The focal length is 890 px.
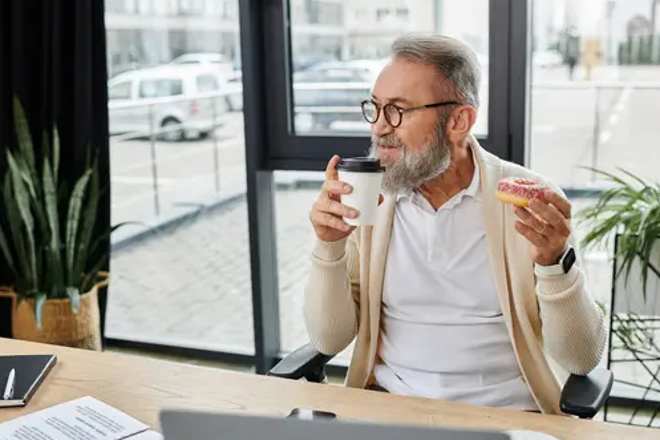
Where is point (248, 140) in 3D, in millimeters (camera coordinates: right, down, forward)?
(-315, -310, 3474)

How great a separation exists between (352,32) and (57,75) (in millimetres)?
1208

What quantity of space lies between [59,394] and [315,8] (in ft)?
6.85

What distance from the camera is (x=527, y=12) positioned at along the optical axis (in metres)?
3.03

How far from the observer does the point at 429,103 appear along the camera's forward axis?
2068 mm

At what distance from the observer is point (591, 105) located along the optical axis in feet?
10.4

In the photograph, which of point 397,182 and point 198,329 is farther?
point 198,329

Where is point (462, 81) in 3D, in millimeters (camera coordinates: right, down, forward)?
(312, -325, 2104)

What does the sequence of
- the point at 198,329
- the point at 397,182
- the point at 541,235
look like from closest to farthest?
the point at 541,235
the point at 397,182
the point at 198,329

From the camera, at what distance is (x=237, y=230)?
3.77m

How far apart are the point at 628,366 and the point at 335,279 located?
1779mm

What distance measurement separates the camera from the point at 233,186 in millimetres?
3702

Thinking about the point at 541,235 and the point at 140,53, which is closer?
the point at 541,235

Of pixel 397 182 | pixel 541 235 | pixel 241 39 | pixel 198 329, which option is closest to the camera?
pixel 541 235

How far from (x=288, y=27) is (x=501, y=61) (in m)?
0.84

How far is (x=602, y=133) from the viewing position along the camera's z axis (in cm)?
319

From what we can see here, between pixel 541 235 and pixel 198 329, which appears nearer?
pixel 541 235

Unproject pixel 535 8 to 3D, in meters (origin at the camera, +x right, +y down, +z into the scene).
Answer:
(0.71, -0.73, 3.10)

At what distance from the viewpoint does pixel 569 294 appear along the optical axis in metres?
1.84

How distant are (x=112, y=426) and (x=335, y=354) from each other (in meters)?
0.68

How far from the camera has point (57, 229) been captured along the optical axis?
11.3 feet

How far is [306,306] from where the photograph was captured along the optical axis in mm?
2109

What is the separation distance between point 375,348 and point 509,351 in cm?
31
